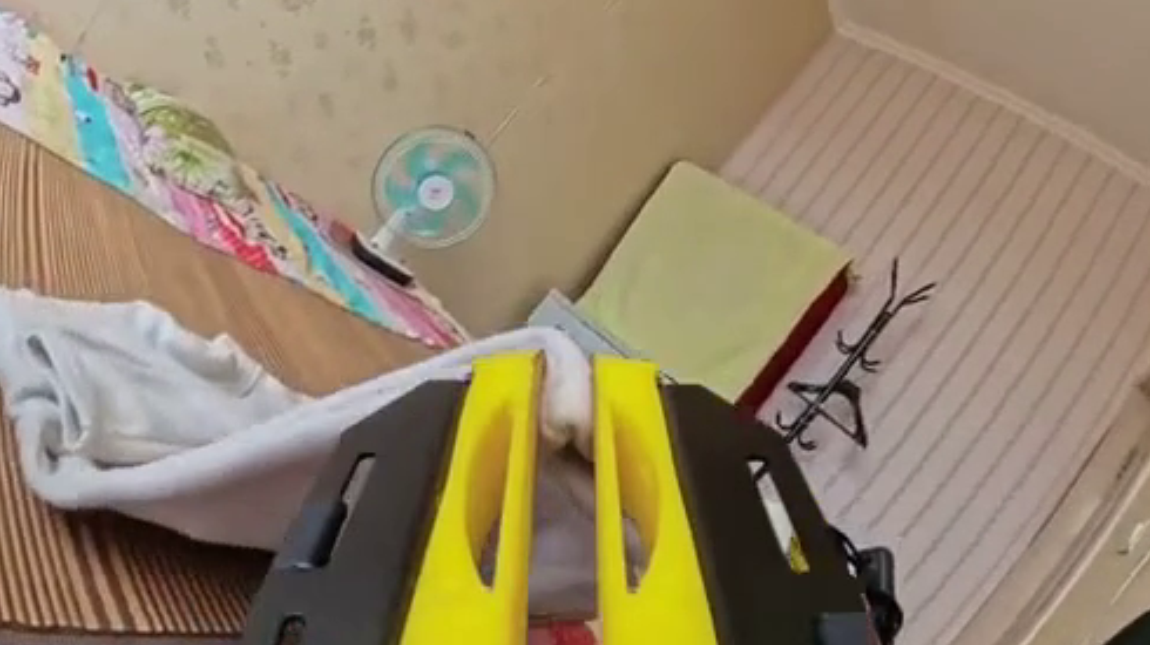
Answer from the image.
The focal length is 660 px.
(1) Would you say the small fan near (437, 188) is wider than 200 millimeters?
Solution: Yes.
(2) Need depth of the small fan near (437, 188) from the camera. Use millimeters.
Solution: 2047 millimeters.
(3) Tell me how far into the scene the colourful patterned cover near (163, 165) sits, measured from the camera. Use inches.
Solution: 51.0 inches.
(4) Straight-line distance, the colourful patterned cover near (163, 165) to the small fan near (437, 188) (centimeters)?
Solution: 90.9 centimeters.
